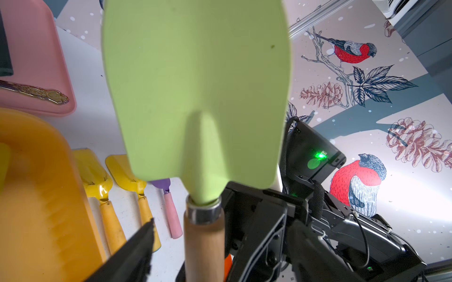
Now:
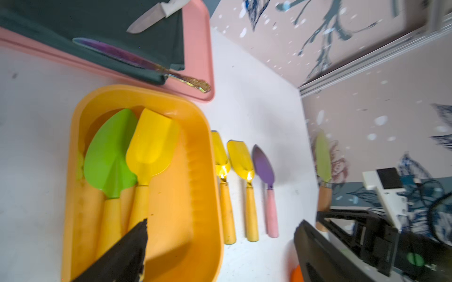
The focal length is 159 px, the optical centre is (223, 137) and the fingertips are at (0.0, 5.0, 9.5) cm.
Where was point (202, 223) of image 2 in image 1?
[74, 261]
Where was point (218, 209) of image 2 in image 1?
[96, 235]
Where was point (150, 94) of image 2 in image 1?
out of view
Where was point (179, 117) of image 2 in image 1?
[12, 137]
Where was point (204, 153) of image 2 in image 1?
[65, 174]
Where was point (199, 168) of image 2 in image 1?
[59, 196]
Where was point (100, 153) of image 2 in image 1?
out of view
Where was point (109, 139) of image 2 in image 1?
out of view
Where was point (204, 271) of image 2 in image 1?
out of view
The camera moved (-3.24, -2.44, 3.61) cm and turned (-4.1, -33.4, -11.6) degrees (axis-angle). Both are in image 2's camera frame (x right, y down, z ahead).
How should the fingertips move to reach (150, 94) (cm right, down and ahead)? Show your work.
Same point in image 1: out of view, so can't triangulate
Depth by eye ≈ 20.1 cm
Right of the camera ≈ -9.2 cm
Down from the camera ≈ -5.2 cm
Offset = (right, down, depth) - fingertips = (-9.2, -5.2, 20.1) - (0.0, 5.0, 9.5) = (-9.2, -10.2, 10.6) cm
Would closing now pinch that exact spot? no
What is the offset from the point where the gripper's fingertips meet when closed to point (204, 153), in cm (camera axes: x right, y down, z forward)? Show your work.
Same point in image 1: (65, 174)
Lens distortion: small
Without the rotation = (65, 174) rotated by (4.1, 33.4, 11.6) degrees = (189, 138)
Disparity in x = 189 - 204 = -15 px
Pixels from centre = 189 - 223 = -34 px
Depth = (focal length * move right - pixels from centre * move ahead) / disparity = (159 * (-3.24) - (-34) * 3.61) / (-15) = (-515.16 - (-122.74)) / (-15) = -392.42 / (-15) = 26.2 cm
Right of the camera ≈ -3.0 cm
Down from the camera ≈ 2.4 cm
Offset = (right, down, depth) - fingertips = (-3.0, 2.4, 26.2) - (0.0, 5.0, 9.5) = (-3.0, -2.6, 16.7) cm
Would closing now pinch that exact spot? no
